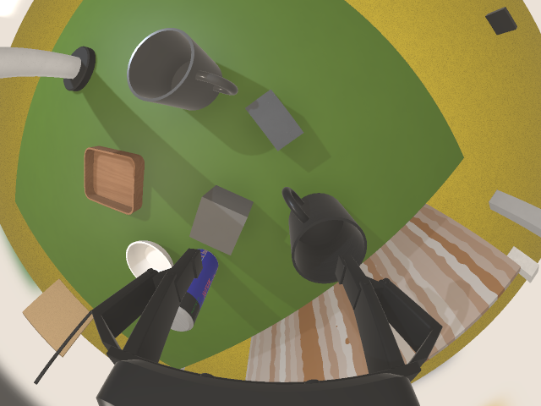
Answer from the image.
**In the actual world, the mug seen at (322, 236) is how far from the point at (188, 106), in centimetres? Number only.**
25.6

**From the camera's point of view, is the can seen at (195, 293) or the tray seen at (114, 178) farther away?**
tray

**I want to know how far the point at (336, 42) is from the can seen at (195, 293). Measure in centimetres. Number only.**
38.0

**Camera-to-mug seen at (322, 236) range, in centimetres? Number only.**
30.4

